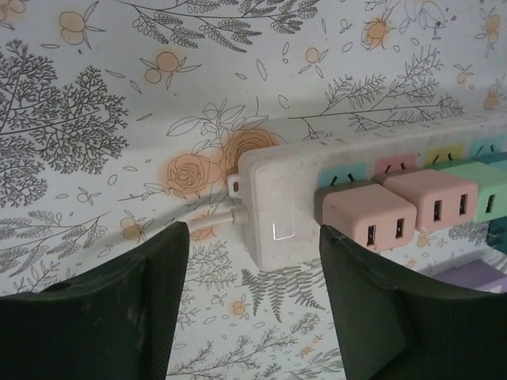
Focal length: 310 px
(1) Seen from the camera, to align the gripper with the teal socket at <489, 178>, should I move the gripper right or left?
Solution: right
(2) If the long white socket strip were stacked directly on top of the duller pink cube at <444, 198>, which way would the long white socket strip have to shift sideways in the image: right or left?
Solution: right
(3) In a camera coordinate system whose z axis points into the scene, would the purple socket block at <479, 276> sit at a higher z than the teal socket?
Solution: yes
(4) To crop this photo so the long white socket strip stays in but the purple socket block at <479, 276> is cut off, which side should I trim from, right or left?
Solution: right
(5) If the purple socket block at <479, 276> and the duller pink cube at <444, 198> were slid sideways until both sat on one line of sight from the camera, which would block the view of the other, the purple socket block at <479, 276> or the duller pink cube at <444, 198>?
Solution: the duller pink cube
